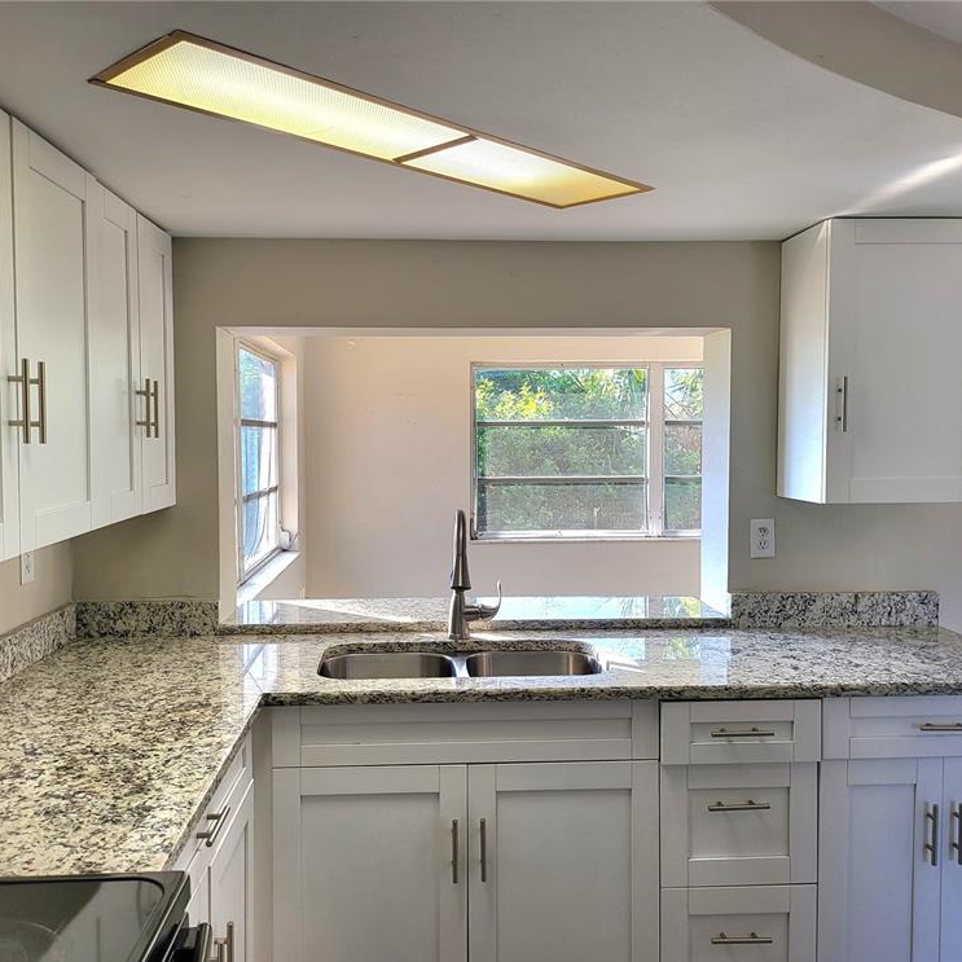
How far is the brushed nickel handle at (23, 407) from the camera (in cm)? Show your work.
Edges: (23, 358), (23, 443)
Actual span ≈ 14.4 cm
Span in pixels = 443 - 358 = 85 px
Focal length ≈ 920 px
Distance from the camera = focal length · actual span / span in pixels = 920 · 14.4 / 85 = 155.9 cm
